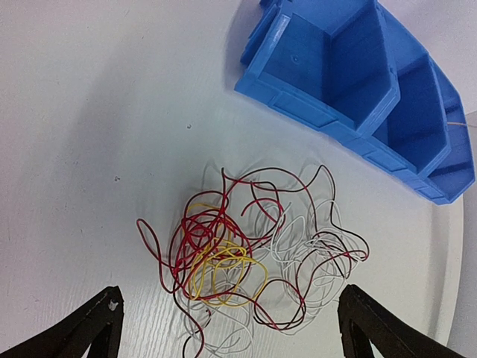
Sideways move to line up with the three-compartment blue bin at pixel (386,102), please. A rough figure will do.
For the three-compartment blue bin at pixel (386,102): 17 centimetres right.

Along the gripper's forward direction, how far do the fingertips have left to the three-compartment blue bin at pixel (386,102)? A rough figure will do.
The three-compartment blue bin at pixel (386,102) is 18 centimetres ahead.

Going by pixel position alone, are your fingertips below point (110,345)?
No.

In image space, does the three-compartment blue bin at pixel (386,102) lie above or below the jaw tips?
The three-compartment blue bin at pixel (386,102) appears above the jaw tips in the picture.

